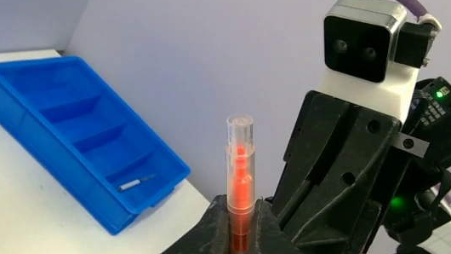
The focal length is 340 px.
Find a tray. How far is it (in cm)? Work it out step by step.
Pixel: (78, 141)
Edges: (9, 61), (155, 204)
Span in the image = √((155 − 9)² + (204 − 61)²) = 204 px
True span ≈ 35.2 cm
Depth = focal length × true span ÷ span in the image = 340 × 35.2 ÷ 204 = 58.7 cm
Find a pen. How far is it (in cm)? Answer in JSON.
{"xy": [239, 166], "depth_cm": 11.0}
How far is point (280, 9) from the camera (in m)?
0.663
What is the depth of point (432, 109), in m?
0.250
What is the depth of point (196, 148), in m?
0.840
